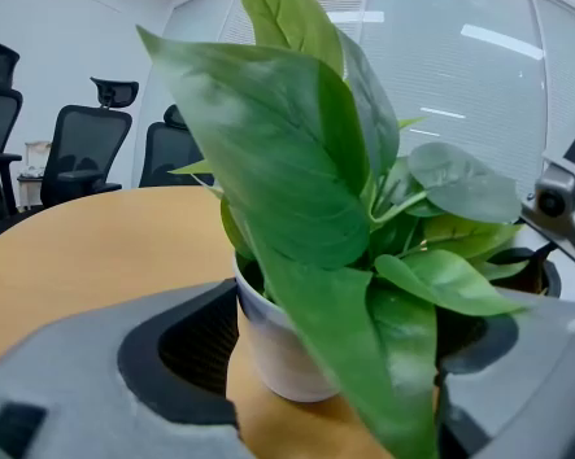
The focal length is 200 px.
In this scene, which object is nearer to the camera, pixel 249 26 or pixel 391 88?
pixel 391 88

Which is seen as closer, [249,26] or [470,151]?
[470,151]

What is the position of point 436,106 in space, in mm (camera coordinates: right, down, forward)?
(696, -563, 632)

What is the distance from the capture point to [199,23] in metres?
1.19

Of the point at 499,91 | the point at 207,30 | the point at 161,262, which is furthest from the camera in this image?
the point at 207,30

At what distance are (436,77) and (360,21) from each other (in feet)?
1.85

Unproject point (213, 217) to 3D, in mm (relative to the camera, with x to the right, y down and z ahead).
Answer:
(-167, -24, 446)

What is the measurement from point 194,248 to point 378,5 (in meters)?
1.44

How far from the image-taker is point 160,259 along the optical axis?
0.26 m

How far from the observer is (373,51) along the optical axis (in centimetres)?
68.6

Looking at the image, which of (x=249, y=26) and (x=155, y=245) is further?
(x=249, y=26)

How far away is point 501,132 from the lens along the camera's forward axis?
0.51m

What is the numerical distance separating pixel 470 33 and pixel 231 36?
1.63 meters

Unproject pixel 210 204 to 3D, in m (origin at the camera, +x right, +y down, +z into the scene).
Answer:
(-0.208, -0.063, 0.530)

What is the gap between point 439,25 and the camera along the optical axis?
0.47 m

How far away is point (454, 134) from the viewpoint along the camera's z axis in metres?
0.63

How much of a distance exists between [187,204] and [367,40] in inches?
45.65

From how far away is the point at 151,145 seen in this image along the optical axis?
1083 mm

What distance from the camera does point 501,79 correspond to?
0.41 metres

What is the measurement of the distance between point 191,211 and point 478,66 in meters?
1.36

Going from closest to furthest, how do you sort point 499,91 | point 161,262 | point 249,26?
point 161,262, point 499,91, point 249,26

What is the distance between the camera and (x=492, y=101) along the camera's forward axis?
1.580ft

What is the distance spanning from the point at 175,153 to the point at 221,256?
1137mm
